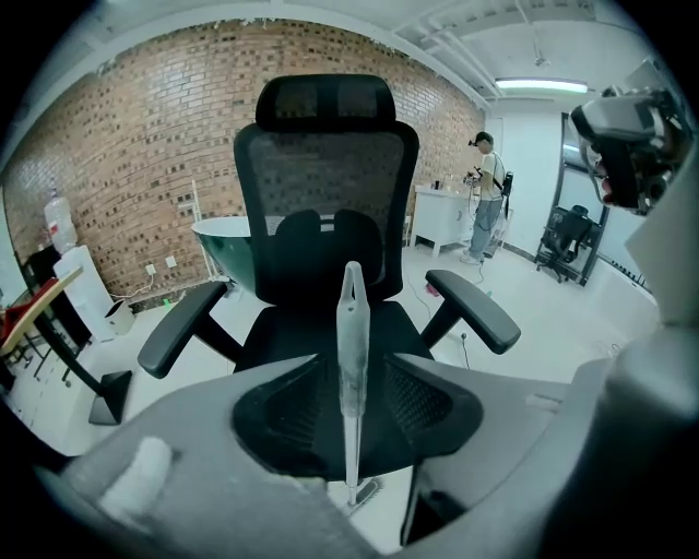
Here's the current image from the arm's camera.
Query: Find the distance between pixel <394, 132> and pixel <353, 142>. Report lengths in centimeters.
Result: Roughly 12.2 cm.
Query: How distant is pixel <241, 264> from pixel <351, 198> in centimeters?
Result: Roughly 64.3 cm.
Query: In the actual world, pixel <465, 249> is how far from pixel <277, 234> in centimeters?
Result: Roughly 235.3 cm.
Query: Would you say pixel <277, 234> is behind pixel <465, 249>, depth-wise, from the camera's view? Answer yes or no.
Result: No.
